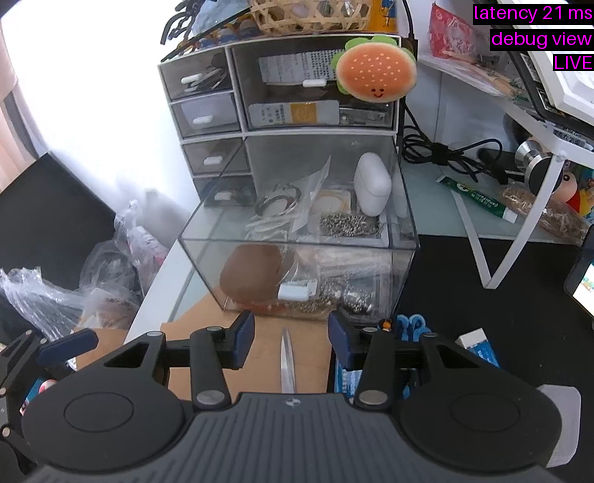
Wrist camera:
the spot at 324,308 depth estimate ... 0.20 metres
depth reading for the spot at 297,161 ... 0.27 metres
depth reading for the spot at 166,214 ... 0.58 metres
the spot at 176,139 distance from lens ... 0.44 metres
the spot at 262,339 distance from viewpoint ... 0.21 metres
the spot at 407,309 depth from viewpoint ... 0.21 metres
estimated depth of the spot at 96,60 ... 0.31 metres
